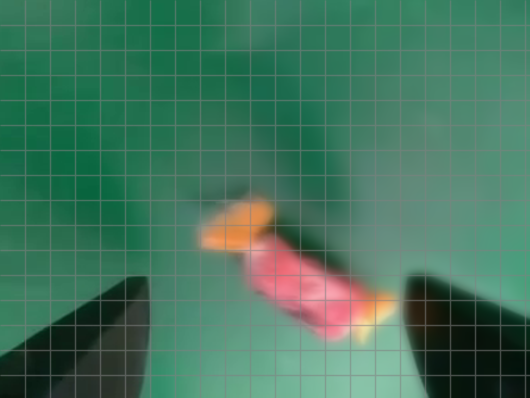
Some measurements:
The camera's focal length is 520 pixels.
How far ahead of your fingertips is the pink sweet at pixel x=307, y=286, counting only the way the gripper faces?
0.012 m

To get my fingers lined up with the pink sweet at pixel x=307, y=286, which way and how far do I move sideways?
Right by 0.006 m

